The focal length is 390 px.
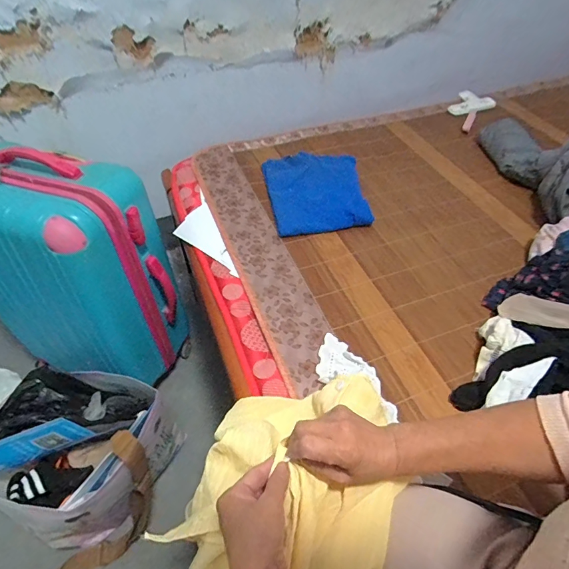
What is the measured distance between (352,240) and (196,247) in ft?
1.095

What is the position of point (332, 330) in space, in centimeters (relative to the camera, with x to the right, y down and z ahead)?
(8.5, 8.2, 68.8)

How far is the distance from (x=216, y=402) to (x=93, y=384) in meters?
0.401

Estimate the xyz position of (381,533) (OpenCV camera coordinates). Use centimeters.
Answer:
(9.7, 25.0, 38.8)

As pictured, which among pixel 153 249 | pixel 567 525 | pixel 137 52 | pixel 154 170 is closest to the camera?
pixel 567 525

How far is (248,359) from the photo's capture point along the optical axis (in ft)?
2.165

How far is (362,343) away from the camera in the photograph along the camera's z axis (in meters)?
0.675

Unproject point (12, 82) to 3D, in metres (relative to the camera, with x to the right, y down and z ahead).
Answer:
(-0.672, -0.497, 0.954)

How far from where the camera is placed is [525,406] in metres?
0.388

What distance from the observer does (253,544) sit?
0.323m

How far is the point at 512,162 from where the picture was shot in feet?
3.240

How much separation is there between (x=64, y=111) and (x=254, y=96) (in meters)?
0.551

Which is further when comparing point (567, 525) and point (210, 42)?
point (210, 42)

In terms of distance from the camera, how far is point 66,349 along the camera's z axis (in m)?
0.933

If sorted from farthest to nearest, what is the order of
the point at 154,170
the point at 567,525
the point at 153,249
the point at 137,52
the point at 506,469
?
1. the point at 154,170
2. the point at 137,52
3. the point at 153,249
4. the point at 506,469
5. the point at 567,525

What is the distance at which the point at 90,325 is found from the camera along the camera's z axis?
81.7 centimetres

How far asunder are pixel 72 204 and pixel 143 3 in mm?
612

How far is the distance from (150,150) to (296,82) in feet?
1.707

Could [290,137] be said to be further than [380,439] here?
Yes

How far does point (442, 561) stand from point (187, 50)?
1208 millimetres

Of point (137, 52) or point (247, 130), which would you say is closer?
point (137, 52)

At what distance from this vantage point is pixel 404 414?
23.43 inches

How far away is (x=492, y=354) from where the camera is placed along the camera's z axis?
0.625 m
